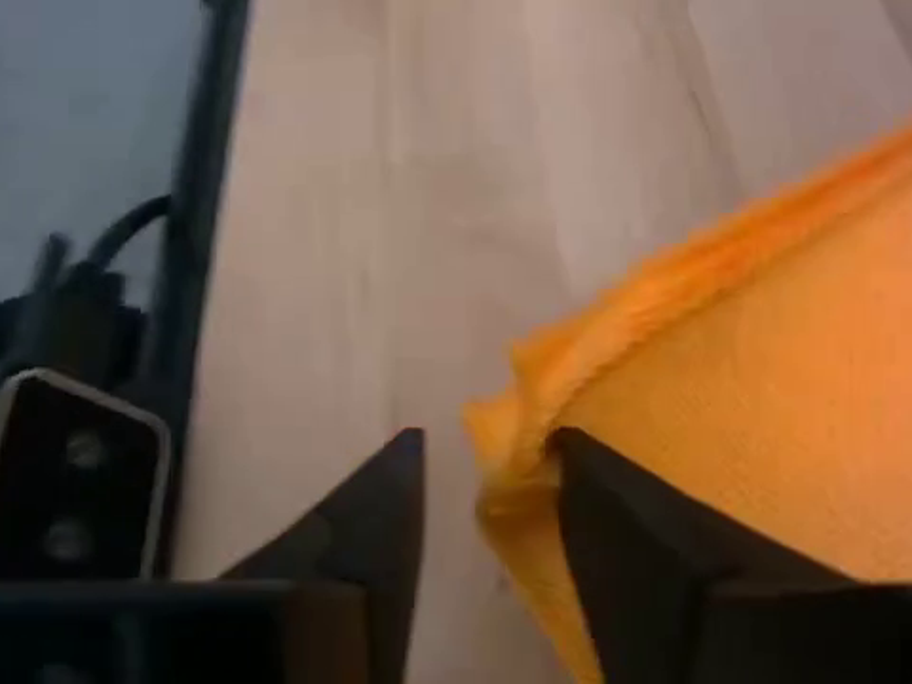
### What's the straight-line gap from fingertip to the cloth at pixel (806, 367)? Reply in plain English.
The separation between the fingertips and the cloth at pixel (806, 367) measures 6.6 centimetres.

